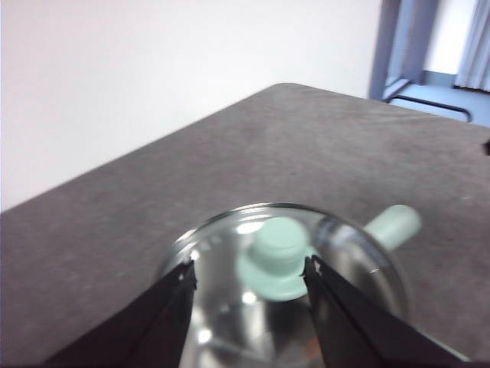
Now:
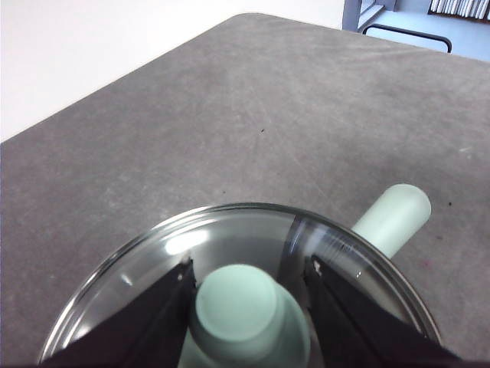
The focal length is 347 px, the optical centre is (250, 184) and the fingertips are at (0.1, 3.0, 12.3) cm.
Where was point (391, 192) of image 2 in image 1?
[389, 209]
